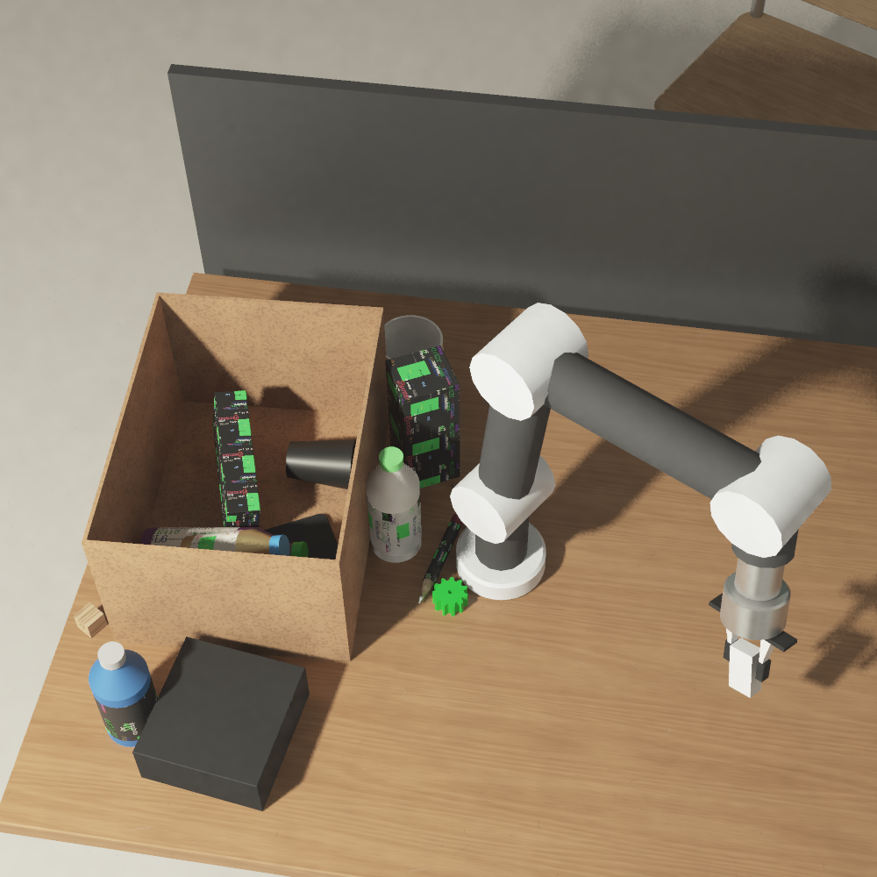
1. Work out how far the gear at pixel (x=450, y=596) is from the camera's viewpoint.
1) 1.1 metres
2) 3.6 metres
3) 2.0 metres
3
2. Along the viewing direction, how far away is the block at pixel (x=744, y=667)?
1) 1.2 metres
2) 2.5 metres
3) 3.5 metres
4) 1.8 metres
4
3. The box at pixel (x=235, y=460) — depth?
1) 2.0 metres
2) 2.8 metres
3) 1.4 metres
1
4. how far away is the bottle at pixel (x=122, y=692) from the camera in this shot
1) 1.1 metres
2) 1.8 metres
2
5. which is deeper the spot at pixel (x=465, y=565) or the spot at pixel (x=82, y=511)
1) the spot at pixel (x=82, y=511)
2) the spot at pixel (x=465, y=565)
1
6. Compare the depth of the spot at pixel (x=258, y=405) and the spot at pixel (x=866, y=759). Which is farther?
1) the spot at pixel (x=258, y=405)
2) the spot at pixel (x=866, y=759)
1
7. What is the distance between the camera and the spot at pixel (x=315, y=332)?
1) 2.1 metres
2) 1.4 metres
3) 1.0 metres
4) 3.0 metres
1
